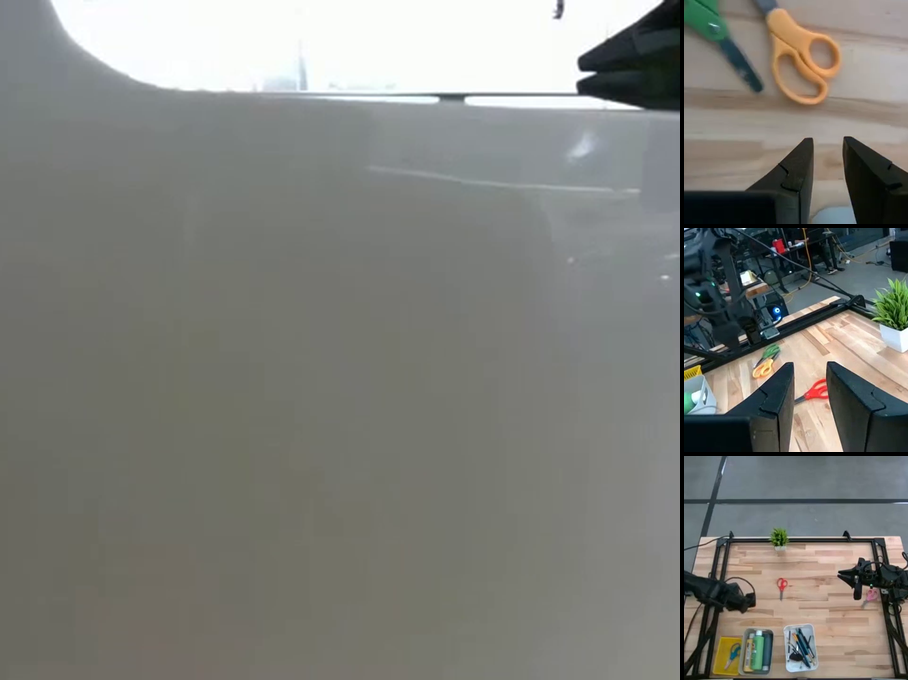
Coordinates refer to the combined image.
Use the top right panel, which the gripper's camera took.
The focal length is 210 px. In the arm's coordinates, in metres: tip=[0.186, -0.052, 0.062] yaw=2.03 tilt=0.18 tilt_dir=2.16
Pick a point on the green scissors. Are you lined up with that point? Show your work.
Green scissors: at (703, 22)
Spot straight below the gripper: (806, 106)
Error right in the picture ≈ -0.071 m
Error up in the picture ≈ 0.064 m
Picture right, in the arm's axes = (cos(yaw), sin(yaw)) = (cos(2.03), sin(2.03)) = (-0.443, 0.896)
Picture up, in the arm's axes = (-sin(yaw), cos(yaw)) = (-0.896, -0.443)
Move = error right × picture right + error up × picture up = -0.071 × (-0.443, 0.896) + 0.064 × (-0.896, -0.443) = (-0.026, -0.092) m
New position = tip + move = (0.186, -0.052) + (-0.026, -0.092) = (0.160, -0.144) m
Distance to move = √((-0.026)² + (-0.092)²) = 0.096 m
Lined up (within 0.02 m)? 0.096 ≥ 0.02, so no
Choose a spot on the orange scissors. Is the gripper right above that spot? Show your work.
Orange scissors: at (800, 55)
Spot straight below the gripper: (806, 106)
Error right in the picture ≈ -0.004 m
Error up in the picture ≈ 0.041 m
Picture right, in the arm's axes = (cos(yaw), sin(yaw)) = (cos(2.03), sin(2.03)) = (-0.443, 0.896)
Picture up, in the arm's axes = (-sin(yaw), cos(yaw)) = (-0.896, -0.443)
Move = error right × picture right + error up × picture up = -0.004 × (-0.443, 0.896) + 0.041 × (-0.896, -0.443) = (-0.035, -0.022) m
New position = tip + move = (0.186, -0.052) + (-0.035, -0.022) = (0.151, -0.074) m
Distance to move = √((-0.035)² + (-0.022)²) = 0.041 m
Lined up (within 0.02 m)? 0.041 ≥ 0.02, so no
